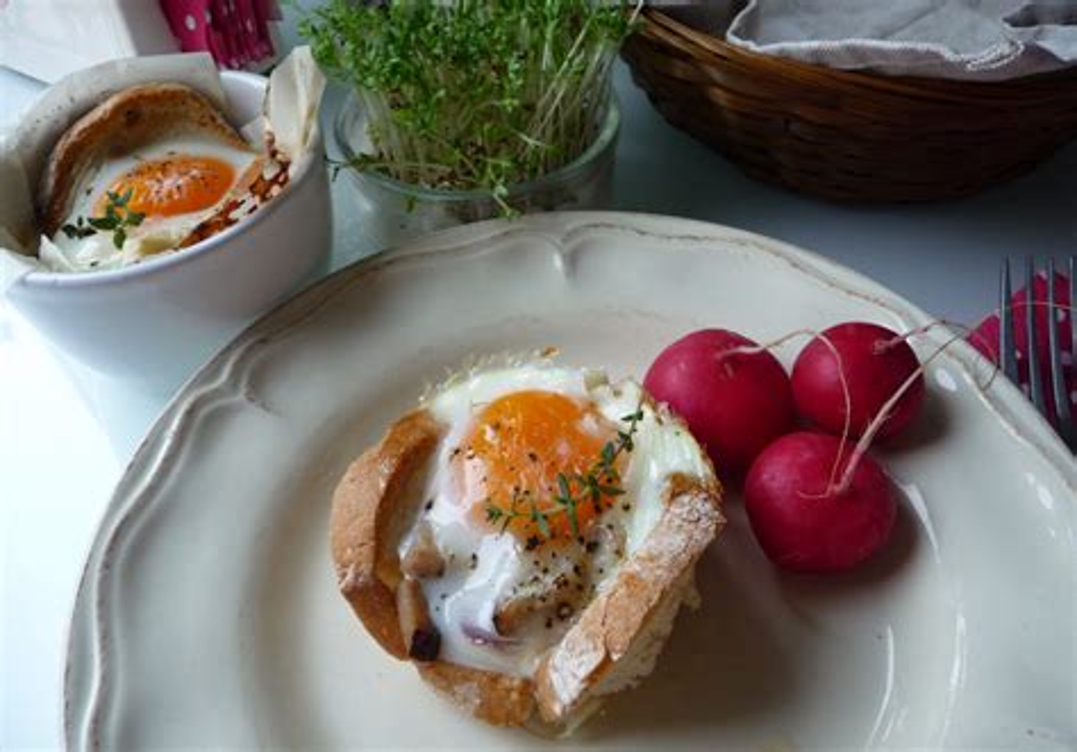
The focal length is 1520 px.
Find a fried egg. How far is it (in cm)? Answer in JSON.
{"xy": [537, 503], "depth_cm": 33.4}
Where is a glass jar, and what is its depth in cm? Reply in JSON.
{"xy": [462, 207], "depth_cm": 41.4}
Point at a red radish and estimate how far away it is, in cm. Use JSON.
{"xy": [723, 394], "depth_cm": 35.8}
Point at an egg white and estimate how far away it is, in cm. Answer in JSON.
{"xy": [505, 550], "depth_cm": 33.3}
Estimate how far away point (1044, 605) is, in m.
0.327
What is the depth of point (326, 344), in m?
0.385
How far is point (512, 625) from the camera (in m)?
0.325
